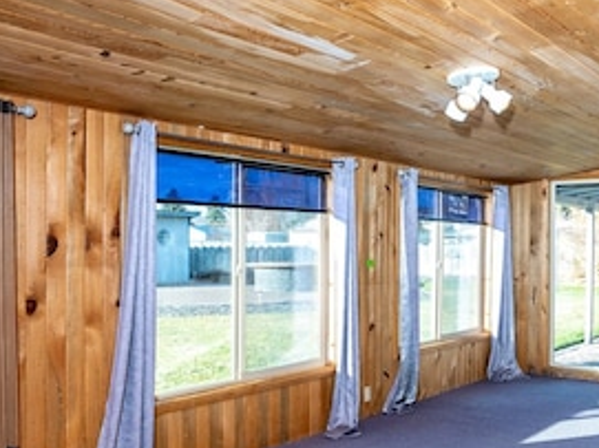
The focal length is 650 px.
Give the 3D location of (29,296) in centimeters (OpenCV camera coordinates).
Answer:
(-136, 38, 334)

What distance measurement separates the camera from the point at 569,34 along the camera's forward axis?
2.71m

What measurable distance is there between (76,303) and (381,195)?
2830 millimetres

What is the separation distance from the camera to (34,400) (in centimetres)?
334

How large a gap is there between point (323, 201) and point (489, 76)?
2.15m

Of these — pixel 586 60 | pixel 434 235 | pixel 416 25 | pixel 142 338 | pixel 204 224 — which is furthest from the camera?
pixel 434 235

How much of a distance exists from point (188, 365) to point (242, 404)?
47 centimetres

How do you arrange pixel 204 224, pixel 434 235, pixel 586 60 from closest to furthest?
pixel 586 60 < pixel 204 224 < pixel 434 235

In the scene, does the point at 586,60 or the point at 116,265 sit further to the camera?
the point at 116,265

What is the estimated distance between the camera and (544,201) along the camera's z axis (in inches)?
278

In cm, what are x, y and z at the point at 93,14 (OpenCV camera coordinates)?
(-70, -71, 234)

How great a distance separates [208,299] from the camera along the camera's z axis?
4.35 m

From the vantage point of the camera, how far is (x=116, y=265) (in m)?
3.68

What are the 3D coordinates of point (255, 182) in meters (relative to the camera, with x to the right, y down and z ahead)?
(-0.30, -0.28, 4.54)

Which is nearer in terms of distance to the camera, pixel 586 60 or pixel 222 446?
pixel 586 60

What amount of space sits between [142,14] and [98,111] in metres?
1.43

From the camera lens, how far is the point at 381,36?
264 centimetres

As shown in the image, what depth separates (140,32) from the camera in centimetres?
251

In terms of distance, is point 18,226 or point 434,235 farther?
point 434,235

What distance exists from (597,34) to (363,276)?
116 inches

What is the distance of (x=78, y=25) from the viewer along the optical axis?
7.97ft

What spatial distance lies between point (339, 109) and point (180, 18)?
1.50 m

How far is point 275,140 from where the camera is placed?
14.8 feet
